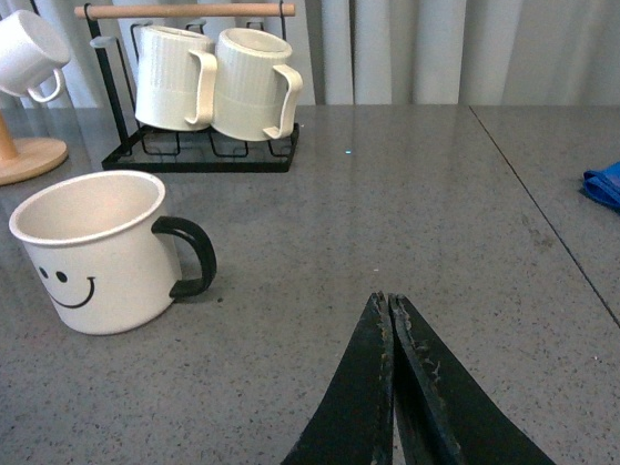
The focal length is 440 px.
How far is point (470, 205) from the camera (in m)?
0.449
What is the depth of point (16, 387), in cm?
27.4
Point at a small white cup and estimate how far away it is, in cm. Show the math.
Pixel: (257, 90)
Edges: (255, 139), (261, 31)
Apparent size = √((261 - 255)² + (139 - 31)²) = 108 px
Real size ≈ 11.5 cm
Depth = focal length × real size / apparent size = 440 × 11.5 / 108 = 46.9 cm
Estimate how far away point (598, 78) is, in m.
0.727
